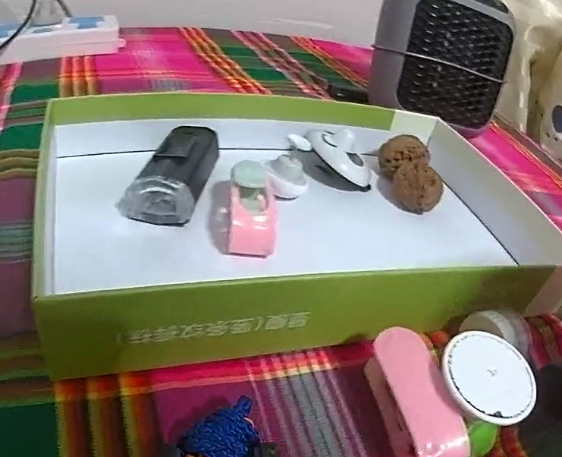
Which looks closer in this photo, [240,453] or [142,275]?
[240,453]

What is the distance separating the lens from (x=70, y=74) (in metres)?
0.338

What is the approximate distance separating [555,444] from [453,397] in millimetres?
76

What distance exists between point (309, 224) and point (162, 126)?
93mm

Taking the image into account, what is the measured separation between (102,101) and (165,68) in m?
0.173

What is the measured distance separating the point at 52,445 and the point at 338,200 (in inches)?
7.10

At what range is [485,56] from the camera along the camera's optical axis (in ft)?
1.094

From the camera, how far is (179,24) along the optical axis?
567 mm

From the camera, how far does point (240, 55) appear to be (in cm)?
44.6

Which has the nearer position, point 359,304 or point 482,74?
point 359,304

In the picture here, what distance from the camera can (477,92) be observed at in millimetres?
348

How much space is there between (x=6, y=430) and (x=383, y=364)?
0.116 meters

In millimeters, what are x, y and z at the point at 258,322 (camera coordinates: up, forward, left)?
(-28, 138, 7)

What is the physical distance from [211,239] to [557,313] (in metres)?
0.183

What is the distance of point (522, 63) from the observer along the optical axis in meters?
0.694

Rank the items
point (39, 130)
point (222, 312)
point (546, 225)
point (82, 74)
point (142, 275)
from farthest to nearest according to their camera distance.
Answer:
point (82, 74), point (39, 130), point (546, 225), point (142, 275), point (222, 312)

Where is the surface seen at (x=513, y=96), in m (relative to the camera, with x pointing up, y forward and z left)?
(0.251, 0.736, -0.409)

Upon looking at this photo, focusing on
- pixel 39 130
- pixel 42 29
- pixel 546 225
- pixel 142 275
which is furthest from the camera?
pixel 42 29

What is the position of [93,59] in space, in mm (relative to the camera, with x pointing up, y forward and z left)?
(159, 376, 157)

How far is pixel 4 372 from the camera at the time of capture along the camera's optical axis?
12.3 cm

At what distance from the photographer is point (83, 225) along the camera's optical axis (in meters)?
0.185

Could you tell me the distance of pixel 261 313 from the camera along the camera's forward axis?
136 mm

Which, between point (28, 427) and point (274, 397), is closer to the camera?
point (28, 427)
